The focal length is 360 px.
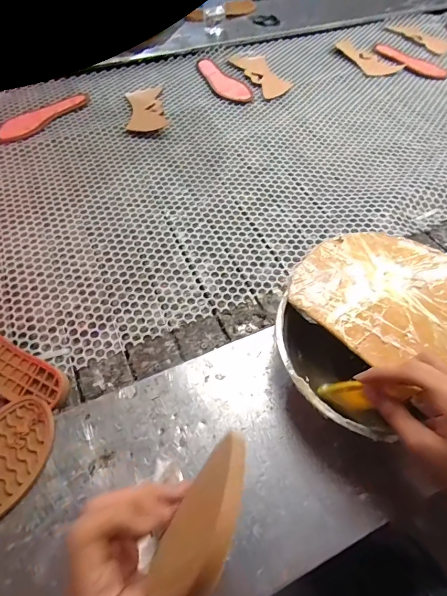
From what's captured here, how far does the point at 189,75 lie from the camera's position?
0.904 m

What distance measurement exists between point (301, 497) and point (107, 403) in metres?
0.229

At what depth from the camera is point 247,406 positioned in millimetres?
400

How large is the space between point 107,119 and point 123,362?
0.593m

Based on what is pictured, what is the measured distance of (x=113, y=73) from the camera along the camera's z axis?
0.906 meters

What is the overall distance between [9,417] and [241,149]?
619 millimetres

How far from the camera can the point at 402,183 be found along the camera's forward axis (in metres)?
0.664

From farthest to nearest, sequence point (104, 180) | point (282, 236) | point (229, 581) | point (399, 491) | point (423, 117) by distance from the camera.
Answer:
point (423, 117)
point (104, 180)
point (282, 236)
point (399, 491)
point (229, 581)

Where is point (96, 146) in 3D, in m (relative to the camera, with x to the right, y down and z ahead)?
(-0.262, -0.314, 0.735)

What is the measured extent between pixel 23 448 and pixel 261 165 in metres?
0.605

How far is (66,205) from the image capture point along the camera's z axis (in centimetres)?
63.1

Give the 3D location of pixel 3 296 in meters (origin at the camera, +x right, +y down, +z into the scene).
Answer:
(-0.323, -0.003, 0.523)

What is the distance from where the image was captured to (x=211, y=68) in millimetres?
914

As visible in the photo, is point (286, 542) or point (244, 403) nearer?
point (286, 542)

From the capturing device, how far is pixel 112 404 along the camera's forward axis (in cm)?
40.4

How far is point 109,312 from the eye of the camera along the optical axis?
0.506 meters

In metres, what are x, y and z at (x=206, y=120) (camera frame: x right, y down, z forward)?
(-0.038, -0.397, 0.794)

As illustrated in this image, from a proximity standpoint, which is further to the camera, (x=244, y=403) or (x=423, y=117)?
(x=423, y=117)

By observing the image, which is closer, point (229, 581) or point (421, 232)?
point (229, 581)

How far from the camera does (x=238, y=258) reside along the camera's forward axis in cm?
56.5

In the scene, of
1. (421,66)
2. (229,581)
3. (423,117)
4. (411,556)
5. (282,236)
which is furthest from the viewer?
(421,66)

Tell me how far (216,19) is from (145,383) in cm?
104.2

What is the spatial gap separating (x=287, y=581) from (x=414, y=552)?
0.757 ft
